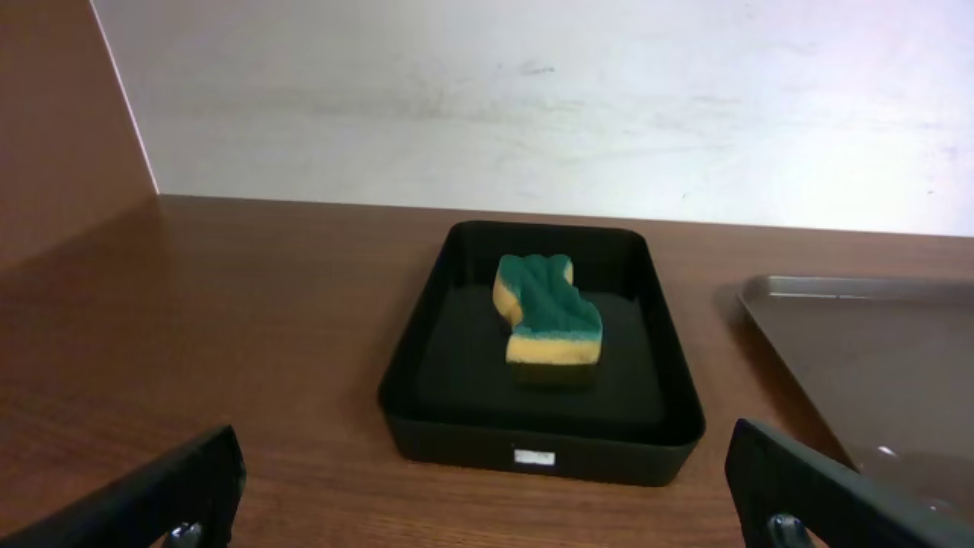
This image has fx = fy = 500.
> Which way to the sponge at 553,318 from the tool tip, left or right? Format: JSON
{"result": "right"}
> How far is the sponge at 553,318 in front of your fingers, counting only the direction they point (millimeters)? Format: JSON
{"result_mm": 248}
